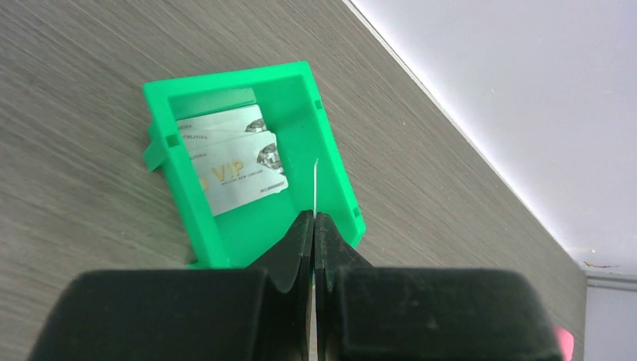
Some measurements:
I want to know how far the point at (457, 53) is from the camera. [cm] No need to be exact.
42 centimetres
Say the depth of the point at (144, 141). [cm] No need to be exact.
25 centimetres
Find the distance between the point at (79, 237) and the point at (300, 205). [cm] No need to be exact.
17 centimetres
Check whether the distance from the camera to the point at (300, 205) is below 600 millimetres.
yes
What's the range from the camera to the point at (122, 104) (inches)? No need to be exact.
10 inches
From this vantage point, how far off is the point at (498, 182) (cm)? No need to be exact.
56 centimetres
